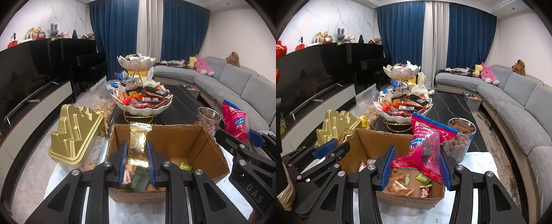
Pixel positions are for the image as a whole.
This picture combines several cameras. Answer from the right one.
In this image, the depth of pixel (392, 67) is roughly 20.5 inches.
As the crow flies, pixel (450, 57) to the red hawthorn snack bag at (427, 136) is 102.8 inches.
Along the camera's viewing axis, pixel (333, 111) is 11.4 inches out.
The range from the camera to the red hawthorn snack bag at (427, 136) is 4.1 inches.
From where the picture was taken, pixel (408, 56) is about 86.9 inches away.
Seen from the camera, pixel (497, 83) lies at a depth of 60.8 inches.
